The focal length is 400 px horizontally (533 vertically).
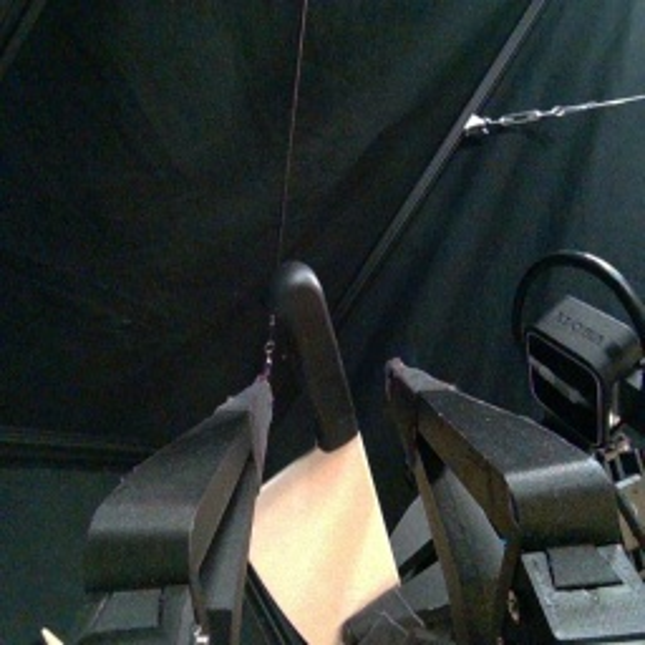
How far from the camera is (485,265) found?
80.0 centimetres

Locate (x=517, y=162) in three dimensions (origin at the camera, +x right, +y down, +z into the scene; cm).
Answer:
(39.0, -24.6, 79.0)

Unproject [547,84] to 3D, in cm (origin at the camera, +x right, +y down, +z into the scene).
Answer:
(43.8, -35.4, 76.5)

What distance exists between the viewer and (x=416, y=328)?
844 mm

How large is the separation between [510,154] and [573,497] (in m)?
0.843

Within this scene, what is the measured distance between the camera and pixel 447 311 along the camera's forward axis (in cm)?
82.0

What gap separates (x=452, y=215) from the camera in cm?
84.0

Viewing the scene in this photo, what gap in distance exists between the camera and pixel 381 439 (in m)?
0.863

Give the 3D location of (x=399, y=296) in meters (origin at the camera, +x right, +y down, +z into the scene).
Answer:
(0.163, -0.048, 0.859)

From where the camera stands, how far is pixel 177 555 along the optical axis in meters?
0.069

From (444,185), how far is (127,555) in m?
0.865

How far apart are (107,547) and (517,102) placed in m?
0.909

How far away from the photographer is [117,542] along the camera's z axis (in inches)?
2.73

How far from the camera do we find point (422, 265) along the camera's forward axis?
85.3 centimetres

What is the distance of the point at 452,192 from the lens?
83.9 centimetres
